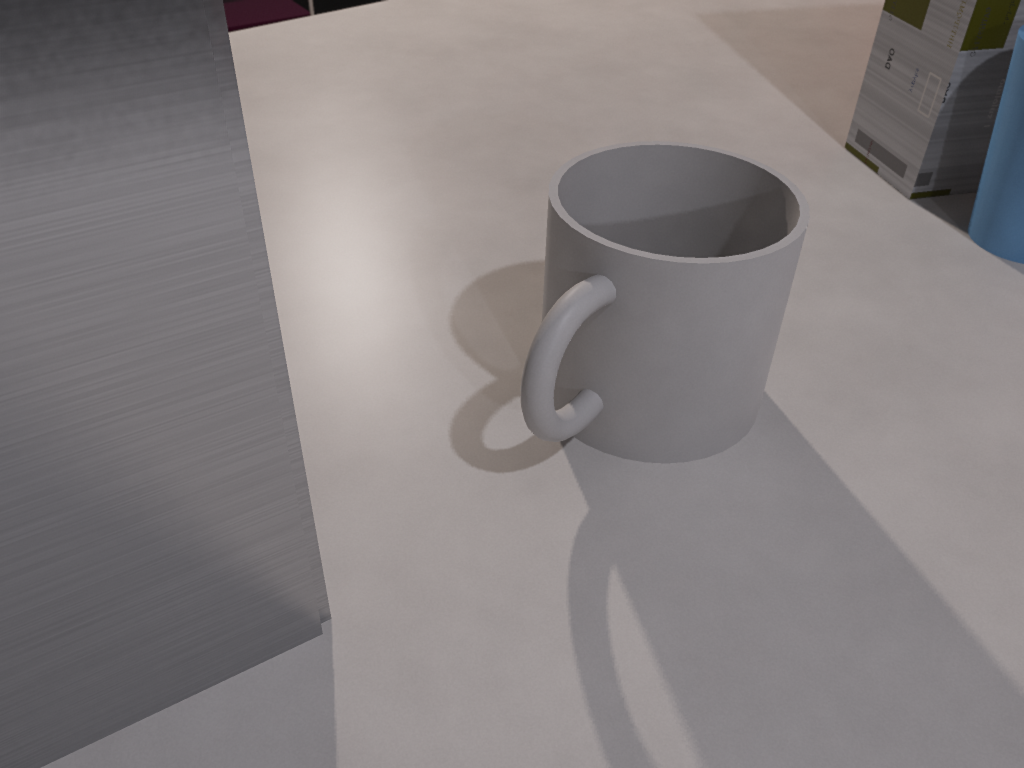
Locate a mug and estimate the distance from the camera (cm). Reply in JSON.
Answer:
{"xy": [657, 313], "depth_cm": 26.6}

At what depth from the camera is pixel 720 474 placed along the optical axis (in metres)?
0.30

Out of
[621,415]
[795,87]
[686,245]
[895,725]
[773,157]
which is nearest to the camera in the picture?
[895,725]

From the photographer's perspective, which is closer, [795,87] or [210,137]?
[210,137]

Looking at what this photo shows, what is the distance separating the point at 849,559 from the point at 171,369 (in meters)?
0.21

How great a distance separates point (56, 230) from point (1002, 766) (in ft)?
0.81

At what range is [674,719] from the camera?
0.23 meters

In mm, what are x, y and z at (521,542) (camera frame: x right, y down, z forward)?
(3, 49, 275)

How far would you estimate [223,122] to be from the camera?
153 millimetres

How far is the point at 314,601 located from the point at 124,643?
0.05m

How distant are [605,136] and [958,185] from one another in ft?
0.62

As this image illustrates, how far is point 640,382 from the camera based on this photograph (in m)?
0.28

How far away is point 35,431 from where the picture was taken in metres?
0.17

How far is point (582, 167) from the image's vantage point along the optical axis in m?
0.31

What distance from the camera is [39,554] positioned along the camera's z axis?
0.598 feet

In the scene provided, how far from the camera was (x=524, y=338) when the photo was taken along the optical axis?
359 mm

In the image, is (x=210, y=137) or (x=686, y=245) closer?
(x=210, y=137)

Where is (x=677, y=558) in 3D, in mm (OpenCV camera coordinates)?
(51, 54, 272)
